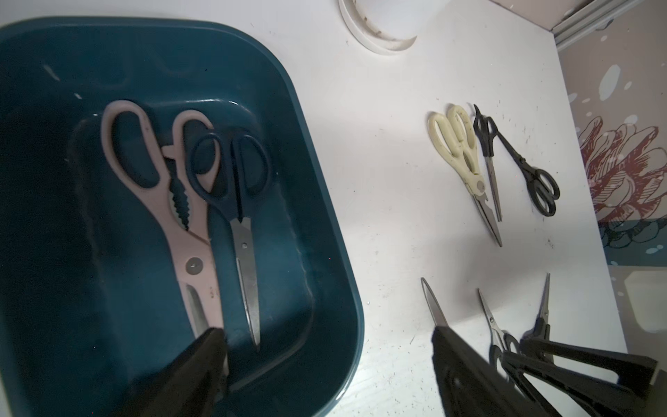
Is the tool tip left of the shallow teal-blue plastic storage box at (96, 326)? Return a boolean.
False

How far to go forward till I'm level with the shallow teal-blue plastic storage box (cm)?
3.5

